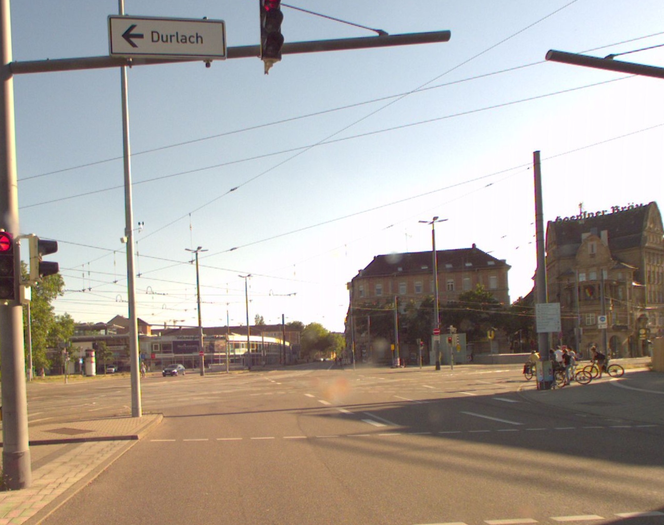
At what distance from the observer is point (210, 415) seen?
13.8m

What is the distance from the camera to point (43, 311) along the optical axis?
209 feet

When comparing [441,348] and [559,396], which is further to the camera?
[441,348]

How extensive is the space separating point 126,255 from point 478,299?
74219mm

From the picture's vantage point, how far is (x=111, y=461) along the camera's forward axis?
7009 mm

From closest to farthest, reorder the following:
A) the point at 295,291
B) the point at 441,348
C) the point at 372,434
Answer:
the point at 372,434 < the point at 295,291 < the point at 441,348

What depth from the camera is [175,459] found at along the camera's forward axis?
291 inches

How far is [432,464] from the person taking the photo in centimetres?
767

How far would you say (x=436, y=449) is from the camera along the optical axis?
9.07 m

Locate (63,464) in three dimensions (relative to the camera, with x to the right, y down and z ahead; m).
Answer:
(-4.04, 2.96, 6.65)

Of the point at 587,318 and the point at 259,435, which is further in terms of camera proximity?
the point at 587,318

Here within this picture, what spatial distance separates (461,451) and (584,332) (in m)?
80.7

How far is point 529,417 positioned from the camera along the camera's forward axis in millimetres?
14541

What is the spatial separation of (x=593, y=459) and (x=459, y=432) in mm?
3199

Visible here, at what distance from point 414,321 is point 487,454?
251 ft

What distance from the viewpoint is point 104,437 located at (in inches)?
355

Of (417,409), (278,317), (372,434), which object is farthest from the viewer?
(278,317)

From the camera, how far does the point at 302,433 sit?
10.7m

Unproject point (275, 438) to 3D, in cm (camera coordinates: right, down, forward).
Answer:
(-110, 347, 982)

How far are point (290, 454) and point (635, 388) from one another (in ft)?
61.9

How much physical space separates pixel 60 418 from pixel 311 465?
9625 millimetres

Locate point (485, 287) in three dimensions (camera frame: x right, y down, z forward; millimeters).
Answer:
(22474, 4366, 85750)

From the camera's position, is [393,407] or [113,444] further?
[393,407]
